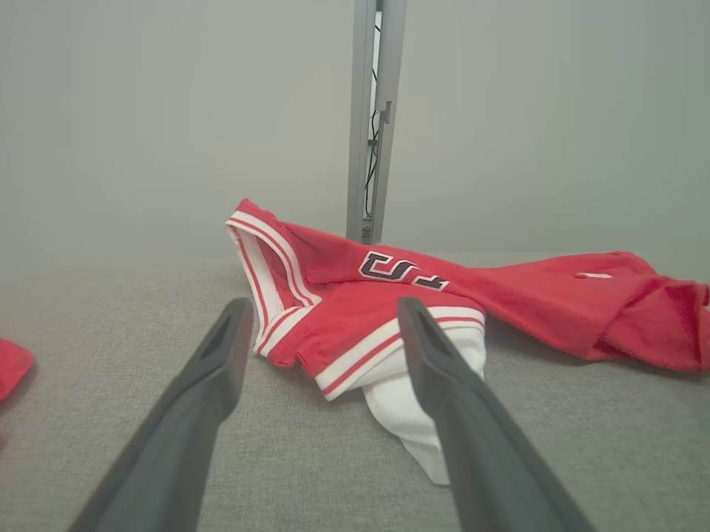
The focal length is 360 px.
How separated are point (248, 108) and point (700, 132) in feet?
2.598

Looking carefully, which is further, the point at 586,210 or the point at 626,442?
the point at 586,210

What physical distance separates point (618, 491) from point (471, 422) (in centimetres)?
18.0

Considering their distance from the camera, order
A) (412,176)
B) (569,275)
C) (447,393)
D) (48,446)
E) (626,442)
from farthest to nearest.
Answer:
1. (412,176)
2. (569,275)
3. (626,442)
4. (48,446)
5. (447,393)

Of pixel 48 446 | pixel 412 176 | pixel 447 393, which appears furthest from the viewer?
pixel 412 176

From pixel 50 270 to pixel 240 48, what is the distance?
391 millimetres

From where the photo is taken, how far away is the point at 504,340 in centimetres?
27.8

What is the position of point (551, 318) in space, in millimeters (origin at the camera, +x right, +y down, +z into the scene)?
(130, 35, 251)

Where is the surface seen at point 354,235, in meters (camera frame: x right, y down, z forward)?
(-0.001, -0.057, 0.695)

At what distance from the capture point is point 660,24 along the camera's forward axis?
559mm

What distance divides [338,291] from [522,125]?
0.520m

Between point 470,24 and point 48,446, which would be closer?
point 48,446

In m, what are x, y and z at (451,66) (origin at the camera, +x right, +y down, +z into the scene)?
(0.150, -0.311, 0.566)

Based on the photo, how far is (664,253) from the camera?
0.783 metres

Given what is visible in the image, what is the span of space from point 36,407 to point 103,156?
49.5 centimetres

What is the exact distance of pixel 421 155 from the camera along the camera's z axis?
0.634 metres

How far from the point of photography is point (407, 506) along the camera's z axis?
172 millimetres

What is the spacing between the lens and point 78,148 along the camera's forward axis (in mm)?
548

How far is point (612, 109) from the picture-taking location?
622 millimetres

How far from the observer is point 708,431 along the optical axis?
213mm

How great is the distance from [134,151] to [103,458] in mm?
530

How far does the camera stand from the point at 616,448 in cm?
20.3

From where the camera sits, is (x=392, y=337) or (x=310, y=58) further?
(x=310, y=58)
